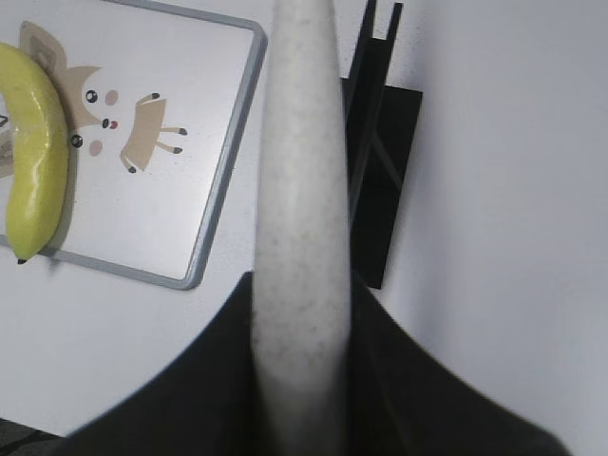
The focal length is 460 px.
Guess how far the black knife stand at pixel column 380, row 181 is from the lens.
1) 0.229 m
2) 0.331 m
2
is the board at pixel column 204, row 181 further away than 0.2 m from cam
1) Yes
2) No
1
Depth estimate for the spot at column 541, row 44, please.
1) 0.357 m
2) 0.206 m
1
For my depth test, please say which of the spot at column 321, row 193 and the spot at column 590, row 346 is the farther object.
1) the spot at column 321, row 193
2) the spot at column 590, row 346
2
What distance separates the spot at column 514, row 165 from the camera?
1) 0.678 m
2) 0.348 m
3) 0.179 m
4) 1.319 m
2
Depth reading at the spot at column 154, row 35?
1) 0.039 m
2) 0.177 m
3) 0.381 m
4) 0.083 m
3
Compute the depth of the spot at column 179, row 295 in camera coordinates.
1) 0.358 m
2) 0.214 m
1
